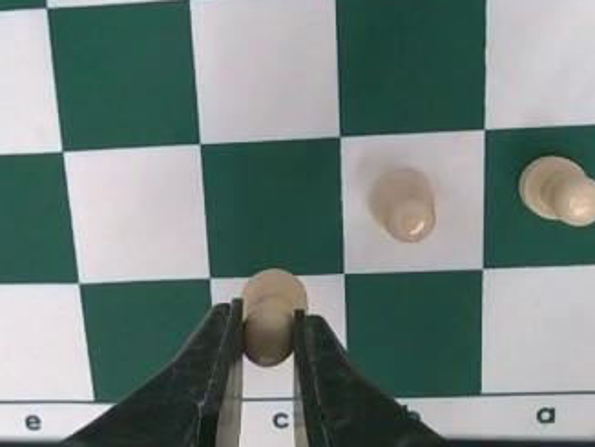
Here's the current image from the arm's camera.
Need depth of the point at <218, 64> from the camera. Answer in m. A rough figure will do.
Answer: 0.18 m
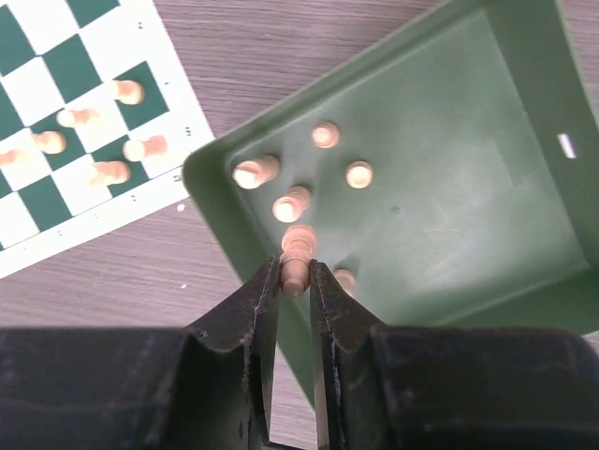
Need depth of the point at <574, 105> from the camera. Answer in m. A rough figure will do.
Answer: 0.17 m
